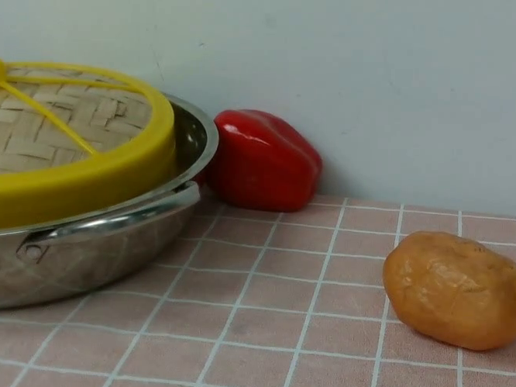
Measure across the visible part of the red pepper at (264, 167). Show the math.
Actual size ≈ 7.5 cm
Edges: (258, 209), (272, 115)
Apparent size = √((272 - 258)² + (209 - 115)²) = 95 px
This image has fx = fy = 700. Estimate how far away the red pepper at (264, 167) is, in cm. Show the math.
Distance = focal length × actual size / apparent size = 700 × 7.5 / 95 = 55.3 cm
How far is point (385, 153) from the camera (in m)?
0.57
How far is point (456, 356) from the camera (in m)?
0.41
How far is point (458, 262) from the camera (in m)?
0.40
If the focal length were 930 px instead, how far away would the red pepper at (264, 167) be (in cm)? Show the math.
Distance = focal length × actual size / apparent size = 930 × 7.5 / 95 = 73.4 cm
